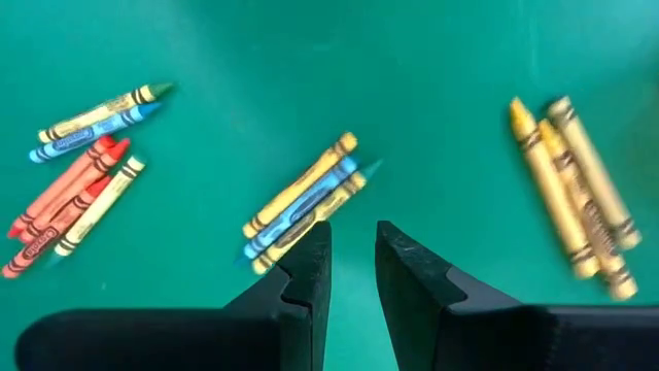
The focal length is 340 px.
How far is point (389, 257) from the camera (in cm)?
8.9
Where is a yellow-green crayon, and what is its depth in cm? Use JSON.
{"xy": [129, 171], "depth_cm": 19.5}
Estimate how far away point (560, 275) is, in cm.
16.8
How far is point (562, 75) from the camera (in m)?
0.168
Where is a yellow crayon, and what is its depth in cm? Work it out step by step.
Location: (525, 128)
Opposite edges: (513, 100), (590, 275)
Apparent size = √((590 − 513)² + (275 − 100)²) = 191 px
Actual size ≈ 9.3 cm
Depth = focal length × actual size / apparent size = 340 × 9.3 / 191 = 16.6 cm
